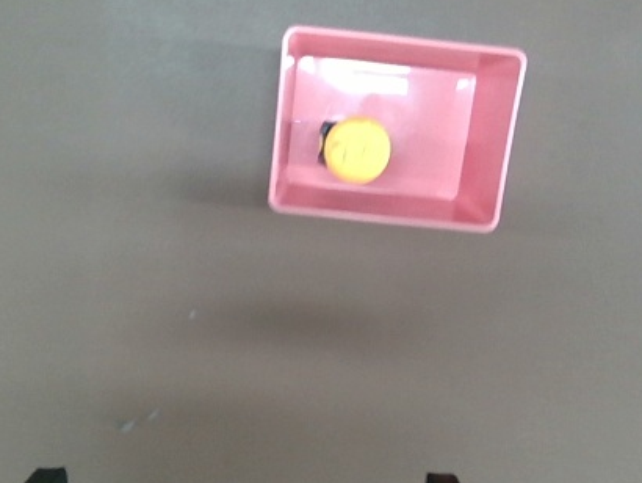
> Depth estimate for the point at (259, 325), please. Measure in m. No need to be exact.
That's 0.46 m.
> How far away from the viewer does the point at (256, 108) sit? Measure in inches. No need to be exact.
It's 17 in away.
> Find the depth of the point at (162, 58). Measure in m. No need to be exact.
Maybe 0.42 m.
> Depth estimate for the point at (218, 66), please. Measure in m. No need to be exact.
Approximately 0.42 m.
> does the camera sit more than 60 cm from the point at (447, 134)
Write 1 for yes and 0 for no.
0
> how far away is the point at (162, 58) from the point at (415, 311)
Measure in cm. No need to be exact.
Looks like 26 cm.
